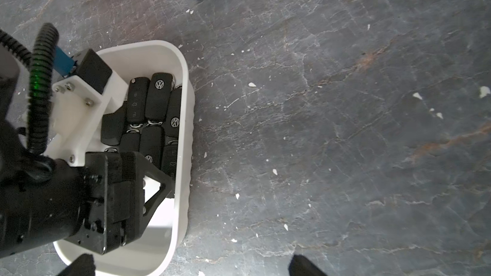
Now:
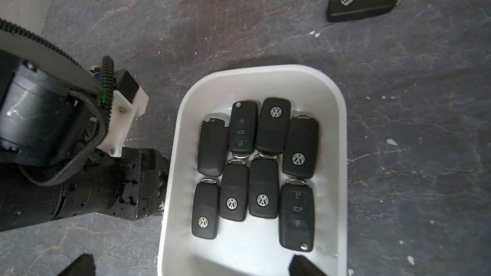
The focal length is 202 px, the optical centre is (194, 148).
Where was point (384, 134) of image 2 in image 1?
[246, 80]
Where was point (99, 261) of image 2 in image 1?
[37, 261]
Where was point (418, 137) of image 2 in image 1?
[268, 76]
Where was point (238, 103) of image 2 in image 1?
[133, 80]
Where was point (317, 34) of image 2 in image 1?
[191, 11]
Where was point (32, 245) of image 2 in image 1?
out of view
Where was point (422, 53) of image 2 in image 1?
[263, 12]
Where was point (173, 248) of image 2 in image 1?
hidden
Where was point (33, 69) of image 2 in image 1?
moved
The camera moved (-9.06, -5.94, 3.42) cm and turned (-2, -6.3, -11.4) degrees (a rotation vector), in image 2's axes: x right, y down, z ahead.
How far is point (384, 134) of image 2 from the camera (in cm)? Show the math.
Same point in image 1: (246, 80)
Lens distortion: small
With the camera's turn undone = (246, 80) rotated by (2, 6.3, 11.4) degrees = (285, 84)
Parallax in x = 285 - 384 = -99 px
Pixels from centre = 285 - 194 = 91 px
Depth = (focal length * move right - pixels from centre * move ahead) / parallax = (202 * (-9.06) - 91 * 3.42) / (-99) = (-1830.12 - 311.22) / (-99) = -2141.34 / (-99) = 21.6 cm
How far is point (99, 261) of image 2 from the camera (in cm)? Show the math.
Same point in image 1: (37, 261)
Lens distortion: small, but non-square pixels can throw off triangulation
Depth ~ 32.0 cm
